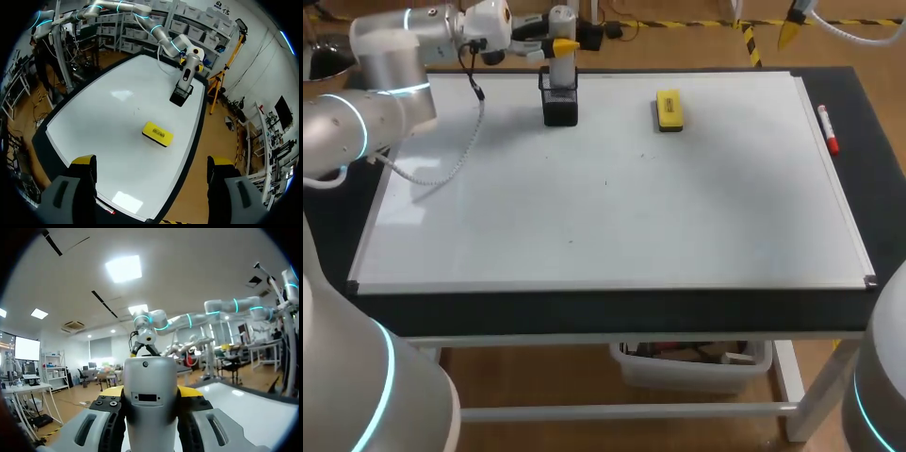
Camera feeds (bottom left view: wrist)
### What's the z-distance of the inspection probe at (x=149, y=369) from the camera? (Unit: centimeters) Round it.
It's 8 cm away.

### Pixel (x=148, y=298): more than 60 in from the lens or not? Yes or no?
Yes.

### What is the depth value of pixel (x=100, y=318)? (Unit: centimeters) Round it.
The depth is 337 cm.

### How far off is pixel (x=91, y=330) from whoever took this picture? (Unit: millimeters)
I'd say 4055 mm.

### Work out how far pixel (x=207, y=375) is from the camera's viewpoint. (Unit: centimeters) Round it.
Roughly 206 cm from the viewpoint.

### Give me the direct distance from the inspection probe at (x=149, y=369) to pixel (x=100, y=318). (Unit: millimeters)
Just about 3847 mm.

